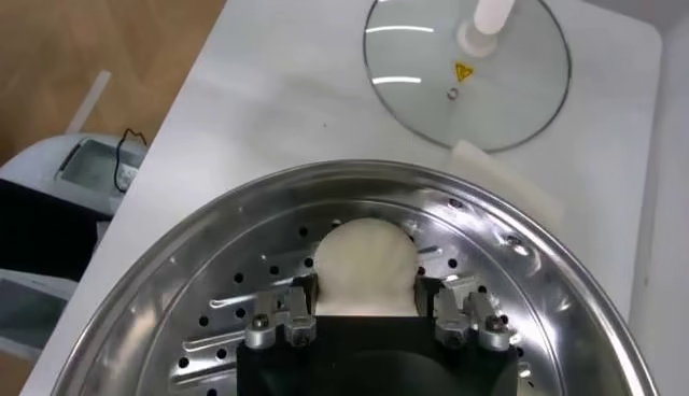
[request] Depth-wise, pixel (535, 64) or pixel (76, 40): which comes first? Reply in plain English.
[reply] Pixel (535, 64) is the nearer one.
[request] Depth-wise, pixel (544, 126) or pixel (455, 342): which comes first? Reply in plain English.
[reply] Pixel (455, 342) is the nearer one.
[request] Depth-wise, pixel (184, 164) or pixel (402, 344): which comes first? Reply in plain English.
[reply] Pixel (402, 344) is the nearer one.
[request] In this picture, how far from the camera is pixel (230, 154)? Round it. Reply in plain English.
[reply] About 0.42 m.
[request] Measure how far pixel (76, 40) and pixel (535, 64) are from each other. Round it. Reply in plain English.
[reply] roughly 1.50 m
